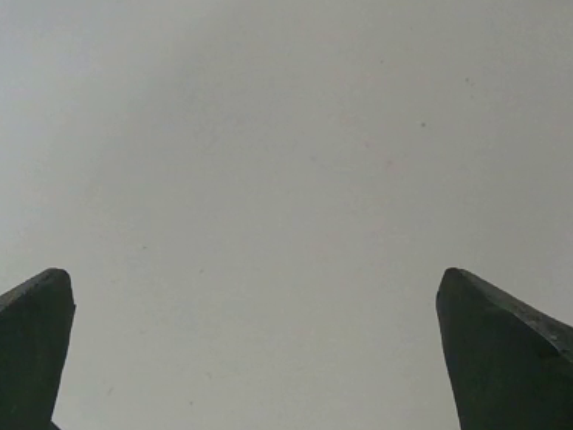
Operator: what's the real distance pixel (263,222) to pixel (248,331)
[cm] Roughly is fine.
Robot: about 7cm
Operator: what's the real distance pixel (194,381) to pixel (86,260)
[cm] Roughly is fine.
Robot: about 10cm
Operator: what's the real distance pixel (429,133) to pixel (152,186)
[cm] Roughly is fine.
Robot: about 17cm
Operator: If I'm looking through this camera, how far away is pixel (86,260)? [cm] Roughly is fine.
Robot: about 39cm
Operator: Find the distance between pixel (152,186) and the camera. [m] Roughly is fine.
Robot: about 0.39m
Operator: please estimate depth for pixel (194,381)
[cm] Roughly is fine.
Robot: about 39cm
